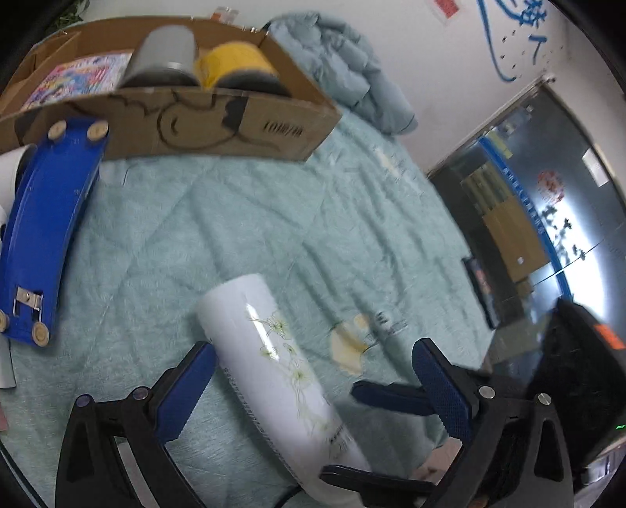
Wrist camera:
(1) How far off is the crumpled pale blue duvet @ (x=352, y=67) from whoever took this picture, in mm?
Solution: 472 millimetres.
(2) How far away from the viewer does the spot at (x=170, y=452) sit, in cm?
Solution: 9.7 centimetres.
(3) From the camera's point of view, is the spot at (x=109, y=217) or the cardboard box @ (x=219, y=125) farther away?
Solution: The cardboard box @ (x=219, y=125).
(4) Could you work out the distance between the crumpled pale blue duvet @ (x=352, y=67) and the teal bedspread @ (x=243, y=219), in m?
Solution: 0.596 metres.
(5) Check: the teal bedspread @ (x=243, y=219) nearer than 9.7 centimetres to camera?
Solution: No.
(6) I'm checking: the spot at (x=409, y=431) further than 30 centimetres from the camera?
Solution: No.
